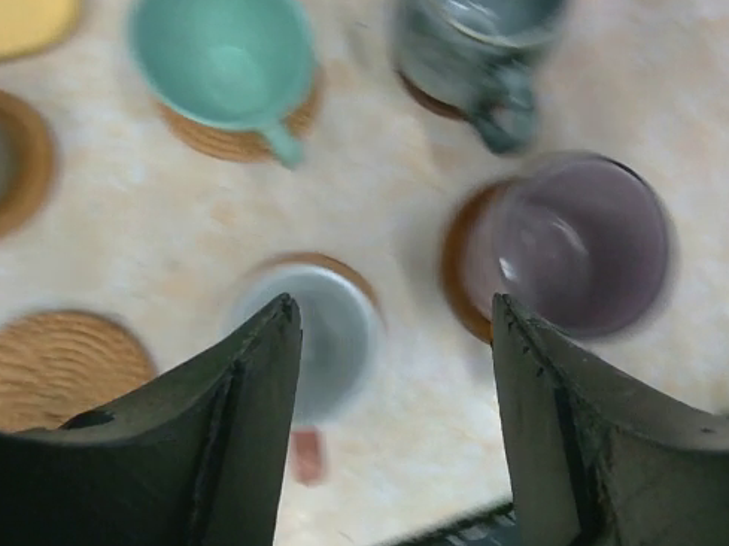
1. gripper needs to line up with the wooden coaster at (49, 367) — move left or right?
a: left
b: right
a
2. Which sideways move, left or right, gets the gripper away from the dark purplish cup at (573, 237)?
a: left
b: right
a
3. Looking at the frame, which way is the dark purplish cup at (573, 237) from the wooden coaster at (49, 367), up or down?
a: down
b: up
b
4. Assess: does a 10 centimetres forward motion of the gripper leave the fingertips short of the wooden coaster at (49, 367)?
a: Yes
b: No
b
